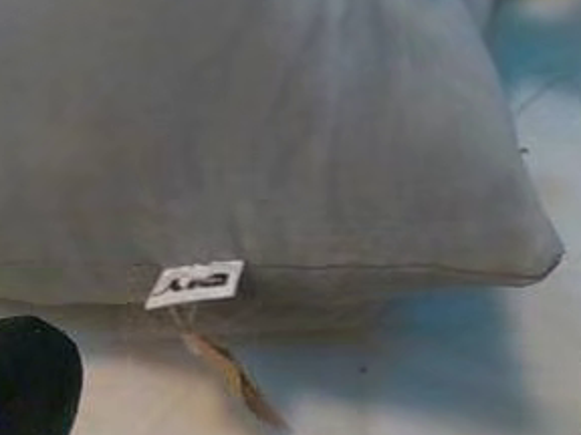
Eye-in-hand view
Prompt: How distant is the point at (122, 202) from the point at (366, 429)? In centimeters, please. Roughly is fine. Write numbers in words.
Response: eleven centimetres

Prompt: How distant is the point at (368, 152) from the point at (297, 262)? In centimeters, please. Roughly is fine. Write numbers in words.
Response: three centimetres

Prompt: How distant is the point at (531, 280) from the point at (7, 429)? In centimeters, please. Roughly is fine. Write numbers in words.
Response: fifteen centimetres

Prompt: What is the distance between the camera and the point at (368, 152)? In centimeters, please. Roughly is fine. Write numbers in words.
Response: twenty-one centimetres

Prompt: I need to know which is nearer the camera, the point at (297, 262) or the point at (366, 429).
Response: the point at (297, 262)

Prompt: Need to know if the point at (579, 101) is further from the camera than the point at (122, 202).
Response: yes

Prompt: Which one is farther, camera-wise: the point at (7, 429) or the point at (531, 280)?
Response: the point at (531, 280)

